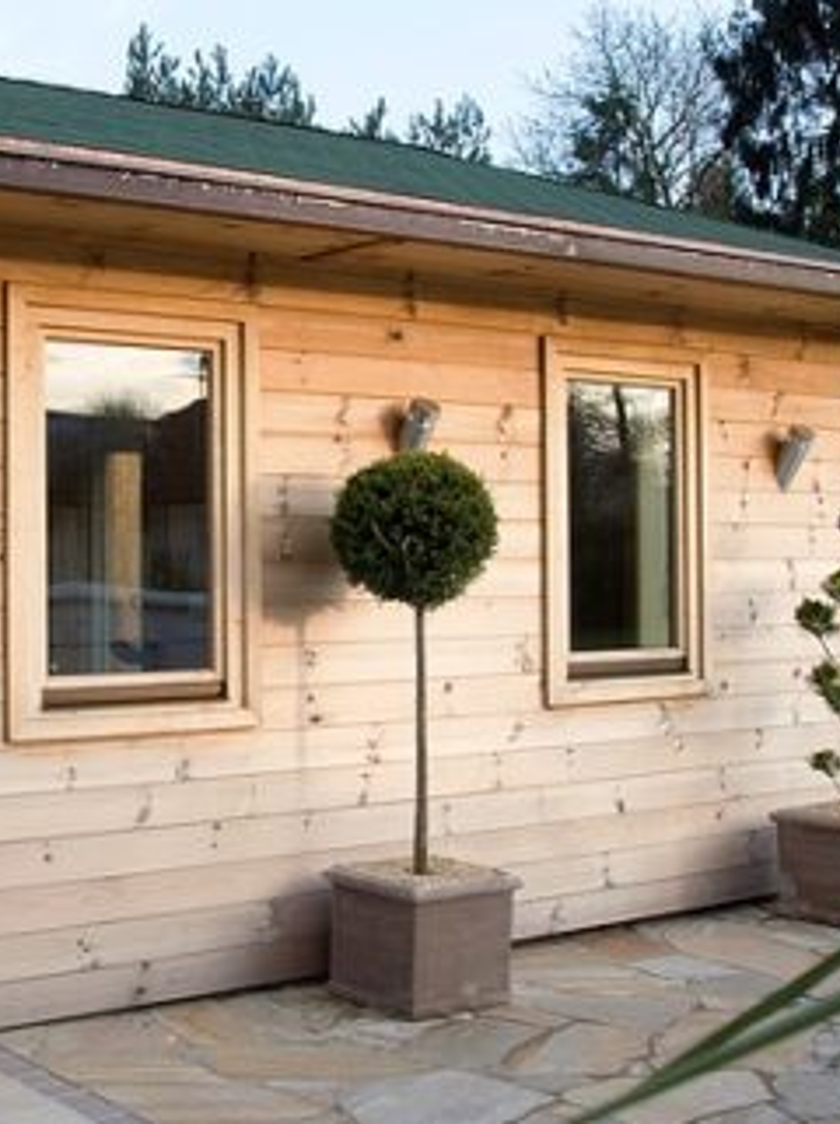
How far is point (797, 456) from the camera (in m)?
6.465
